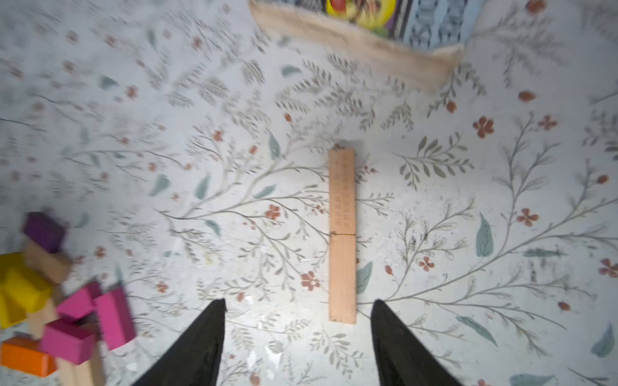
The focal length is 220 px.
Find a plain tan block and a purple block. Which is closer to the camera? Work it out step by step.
Plain tan block: pixel (342, 260), depth ≈ 20.1 cm
Purple block: pixel (67, 342), depth ≈ 25.6 cm
Compare the depths: 20.1 < 25.6
Closer: plain tan block
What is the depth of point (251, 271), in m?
0.238
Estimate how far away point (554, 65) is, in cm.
18.3
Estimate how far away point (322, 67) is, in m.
0.230
